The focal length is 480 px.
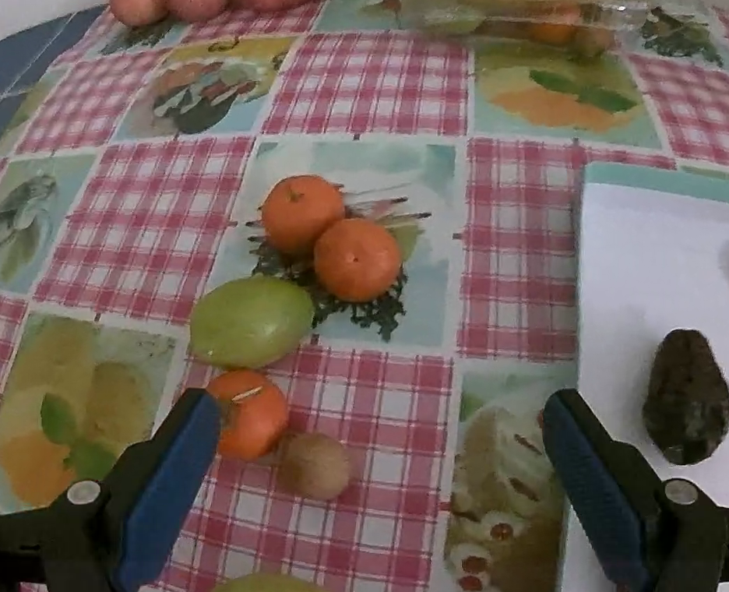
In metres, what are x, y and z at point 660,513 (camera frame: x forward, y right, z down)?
(0.064, 0.050, 0.038)

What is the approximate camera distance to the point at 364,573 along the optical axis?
0.160m

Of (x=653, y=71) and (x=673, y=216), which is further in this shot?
(x=653, y=71)

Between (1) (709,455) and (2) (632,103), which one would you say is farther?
(2) (632,103)

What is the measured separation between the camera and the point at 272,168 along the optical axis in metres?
0.256

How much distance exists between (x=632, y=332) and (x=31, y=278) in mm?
332

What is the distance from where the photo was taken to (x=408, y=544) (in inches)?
6.44

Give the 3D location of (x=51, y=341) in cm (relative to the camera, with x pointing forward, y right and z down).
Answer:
(22.4, -17.4, 2.8)

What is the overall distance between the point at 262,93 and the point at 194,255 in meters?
0.124

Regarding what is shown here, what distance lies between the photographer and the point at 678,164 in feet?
0.715

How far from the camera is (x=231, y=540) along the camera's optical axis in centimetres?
17.0

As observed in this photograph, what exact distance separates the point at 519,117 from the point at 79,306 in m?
0.270

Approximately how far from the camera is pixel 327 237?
19.7 centimetres

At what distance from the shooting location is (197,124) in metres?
0.283

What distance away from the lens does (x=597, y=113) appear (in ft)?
0.801

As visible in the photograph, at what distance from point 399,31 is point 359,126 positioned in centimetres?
11.7

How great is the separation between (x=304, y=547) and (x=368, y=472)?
0.040 meters

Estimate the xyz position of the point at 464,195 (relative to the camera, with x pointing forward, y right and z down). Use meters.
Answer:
(0.232, 0.050, -0.050)

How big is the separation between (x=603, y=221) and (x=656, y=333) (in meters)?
0.061

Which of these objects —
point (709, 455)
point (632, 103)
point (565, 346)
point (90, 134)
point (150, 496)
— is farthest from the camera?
point (90, 134)

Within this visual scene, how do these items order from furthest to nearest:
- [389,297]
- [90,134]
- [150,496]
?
[90,134]
[389,297]
[150,496]

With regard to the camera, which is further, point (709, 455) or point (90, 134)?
point (90, 134)

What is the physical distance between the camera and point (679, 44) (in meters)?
0.284
